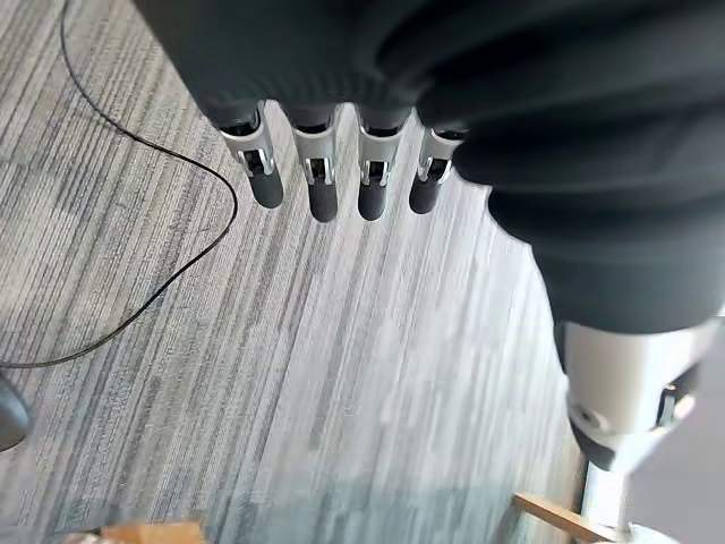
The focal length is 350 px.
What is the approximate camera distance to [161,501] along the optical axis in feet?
1.978

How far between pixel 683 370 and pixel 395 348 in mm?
850

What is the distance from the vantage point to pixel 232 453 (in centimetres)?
67.6

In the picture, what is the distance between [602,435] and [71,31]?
776 mm

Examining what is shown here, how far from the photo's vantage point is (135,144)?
56.6 cm

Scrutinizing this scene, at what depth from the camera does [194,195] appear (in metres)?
0.623

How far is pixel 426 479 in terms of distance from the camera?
1.018 metres

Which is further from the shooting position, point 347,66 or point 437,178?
point 437,178

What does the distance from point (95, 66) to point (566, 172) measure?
720 mm

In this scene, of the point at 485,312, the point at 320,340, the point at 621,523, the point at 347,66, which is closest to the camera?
the point at 347,66

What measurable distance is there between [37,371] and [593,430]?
0.667 m

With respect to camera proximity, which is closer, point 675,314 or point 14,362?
point 675,314

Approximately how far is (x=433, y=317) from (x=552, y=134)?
3.241 ft

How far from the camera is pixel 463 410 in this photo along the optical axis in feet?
3.673

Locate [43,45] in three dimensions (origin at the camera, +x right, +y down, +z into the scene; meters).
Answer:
(-0.462, -0.349, 0.492)

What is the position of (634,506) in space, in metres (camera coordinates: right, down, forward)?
(1.087, 0.879, 1.455)

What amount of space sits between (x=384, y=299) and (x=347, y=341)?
0.503 ft

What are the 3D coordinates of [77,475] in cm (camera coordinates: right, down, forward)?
(-44.0, 27.5, 53.2)

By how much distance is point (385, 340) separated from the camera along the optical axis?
0.919 meters

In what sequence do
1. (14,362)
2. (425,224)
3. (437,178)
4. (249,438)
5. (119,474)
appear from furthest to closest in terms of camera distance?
(425,224) → (249,438) → (119,474) → (14,362) → (437,178)

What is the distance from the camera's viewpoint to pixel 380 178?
161mm

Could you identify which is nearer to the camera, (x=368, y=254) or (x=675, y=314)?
(x=675, y=314)

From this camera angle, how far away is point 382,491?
91.5cm
